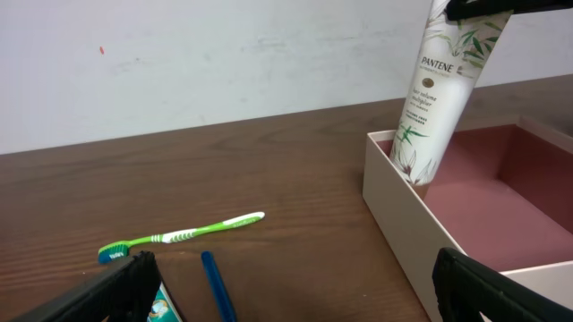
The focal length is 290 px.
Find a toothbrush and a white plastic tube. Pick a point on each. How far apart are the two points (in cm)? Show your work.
Toothbrush: pixel (114, 250), depth ≈ 31.4 cm
White plastic tube: pixel (458, 43), depth ≈ 21.5 cm
Difference in the image plane ≈ 36.8 cm
Depth difference = 31.4 - 21.5 = 9.9 cm
Straight-line distance = √(difference in the image plane² + depth difference²) = √(36.8² + 9.9²) = 38.1 cm
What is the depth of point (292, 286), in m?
0.274
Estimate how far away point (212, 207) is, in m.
0.379
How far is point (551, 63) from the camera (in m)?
0.674
